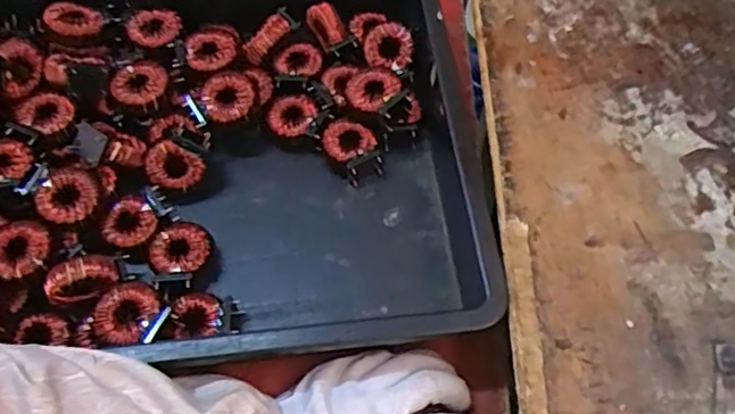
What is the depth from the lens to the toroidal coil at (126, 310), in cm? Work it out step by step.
Edge pixels: (92, 311), (159, 311)
Physical size across the view ≈ 4.9 cm
Size in pixels = 159 − 92 = 67 px
Focal length ≈ 650 px
Depth = focal length × physical size / size in pixels = 650 × 4.9 / 67 = 47.5 cm
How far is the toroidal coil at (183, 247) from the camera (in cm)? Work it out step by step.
Edge pixels: (147, 247), (212, 248)
Physical size across the view ≈ 5.3 cm
Size in pixels = √((212 − 147)² + (248 − 247)²) = 65 px
Depth = focal length × physical size / size in pixels = 650 × 5.3 / 65 = 53.0 cm
